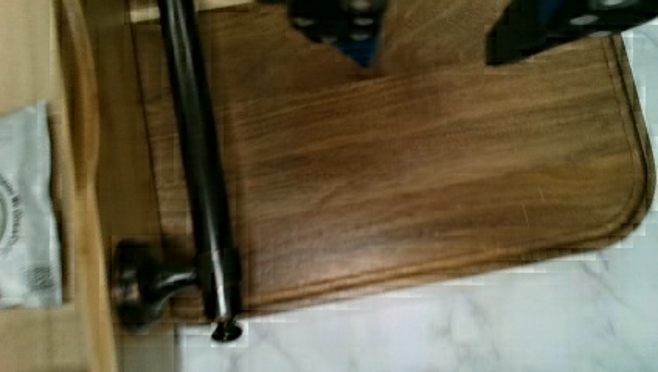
From the viewpoint of this photo, the point at [72, 278] is 31 cm away.
Along the camera's viewing axis, the point at [62, 179] is 32 cm out.
Measured from the camera, the point at [148, 282] is 25 cm away.
distance from the point at [145, 189] to the point at [148, 282] is roughly 9 cm
The estimated depth of the point at [480, 158] from the camera is 35 cm.
Looking through the camera, the point at [145, 189] is about 32 cm away.
